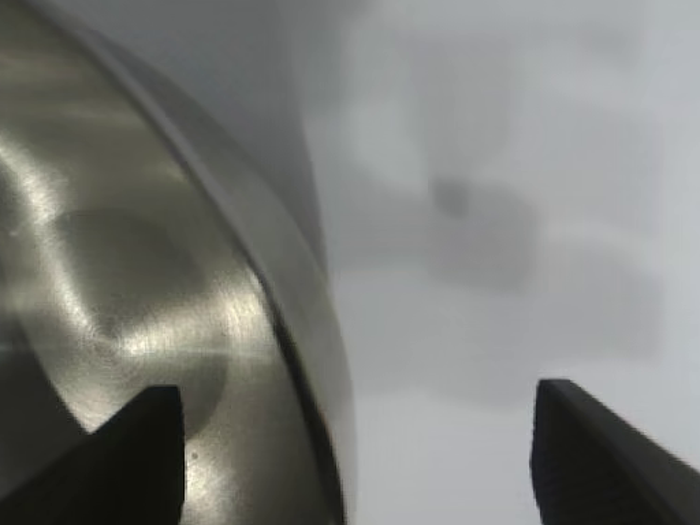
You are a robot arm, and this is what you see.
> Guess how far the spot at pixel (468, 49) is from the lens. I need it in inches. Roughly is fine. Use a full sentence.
The distance from the camera to the spot at pixel (468, 49) is 7 inches.
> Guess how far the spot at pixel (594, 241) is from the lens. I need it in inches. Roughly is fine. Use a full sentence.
The distance from the camera to the spot at pixel (594, 241) is 7 inches.
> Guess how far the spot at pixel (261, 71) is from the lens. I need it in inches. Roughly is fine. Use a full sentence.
The distance from the camera to the spot at pixel (261, 71) is 8 inches.
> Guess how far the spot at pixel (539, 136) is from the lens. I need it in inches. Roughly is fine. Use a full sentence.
The distance from the camera to the spot at pixel (539, 136) is 7 inches.
